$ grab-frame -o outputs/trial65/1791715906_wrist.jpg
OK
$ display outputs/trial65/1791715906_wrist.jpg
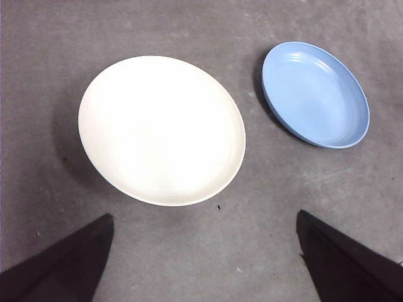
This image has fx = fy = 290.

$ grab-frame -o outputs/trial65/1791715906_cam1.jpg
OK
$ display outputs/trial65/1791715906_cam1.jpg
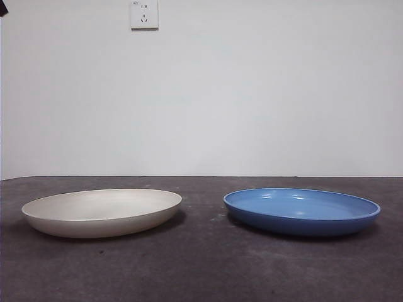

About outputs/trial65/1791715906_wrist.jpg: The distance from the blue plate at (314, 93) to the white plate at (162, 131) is 28.1 cm.
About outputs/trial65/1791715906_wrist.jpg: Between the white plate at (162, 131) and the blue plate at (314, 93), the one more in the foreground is the white plate.
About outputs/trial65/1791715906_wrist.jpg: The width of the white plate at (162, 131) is 20.2 cm.
